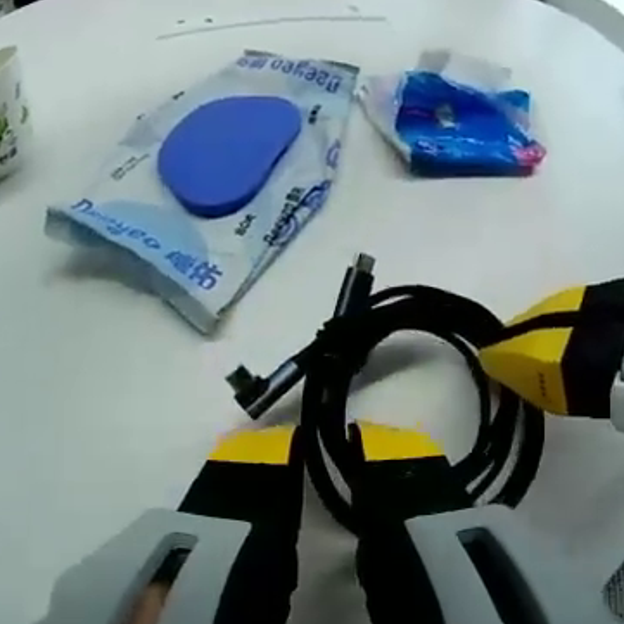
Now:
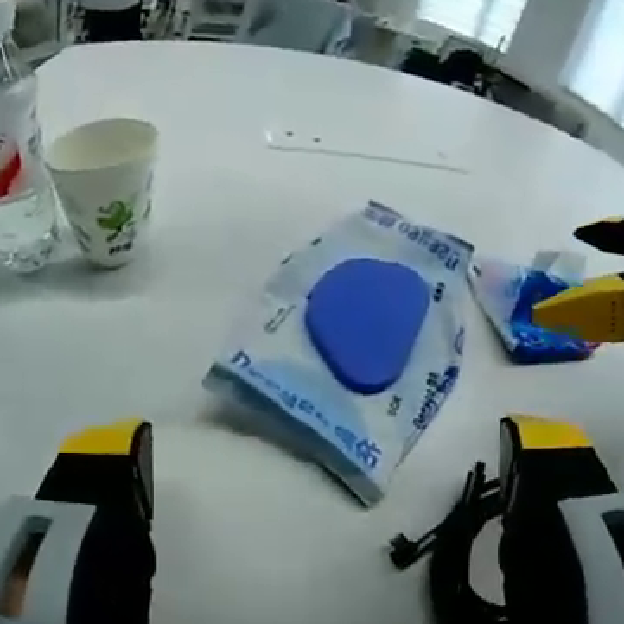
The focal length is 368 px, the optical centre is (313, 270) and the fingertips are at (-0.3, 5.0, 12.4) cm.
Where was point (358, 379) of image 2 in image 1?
[201, 203]
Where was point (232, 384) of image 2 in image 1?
[68, 226]
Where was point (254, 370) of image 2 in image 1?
[94, 212]
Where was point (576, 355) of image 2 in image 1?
[505, 169]
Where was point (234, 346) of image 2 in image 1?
[80, 196]
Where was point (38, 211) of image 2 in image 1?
out of view
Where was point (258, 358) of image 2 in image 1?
[100, 202]
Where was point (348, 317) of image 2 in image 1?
[201, 150]
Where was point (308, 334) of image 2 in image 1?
[159, 175]
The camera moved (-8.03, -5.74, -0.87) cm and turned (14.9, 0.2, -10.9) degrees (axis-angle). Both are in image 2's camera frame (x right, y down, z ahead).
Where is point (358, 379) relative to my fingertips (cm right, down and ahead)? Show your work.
Match in image 1: (201, 203)
Lens distortion: small
Without the rotation = (201, 203) rotated by (-14.9, -0.2, 10.9) degrees = (207, 279)
Disparity in x = 207 − 358 = -151 px
Pixels from centre = 207 − 313 = -106 px
Depth = (focal length × move right − pixels from centre × move ahead) ÷ disparity = (368 × (-8.03) − (-106) × (-0.87)) ÷ (-151) = (-2955.04 − 92.22) ÷ (-151) = -3047.26 ÷ (-151) = 20.2 cm
Right of the camera ≈ 2.6 cm
Down from the camera ≈ 6.2 cm
Offset = (right, down, depth) − fingertips = (2.6, 6.2, 20.2) − (-0.3, 5.0, 12.4) = (2.9, 1.2, 7.8) cm
Would closing now pinch that exact spot? no
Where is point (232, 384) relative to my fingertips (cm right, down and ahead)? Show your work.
Match in image 1: (68, 226)
Lens distortion: too large to triangulate
Depth by eye ≈ 15.7 cm
Right of the camera ≈ -3.6 cm
Down from the camera ≈ 5.1 cm
Offset = (right, down, depth) − fingertips = (-3.6, 5.1, 15.7) − (-0.3, 5.0, 12.4) = (-3.3, 0.1, 3.3) cm
Would closing now pinch that exact spot? no
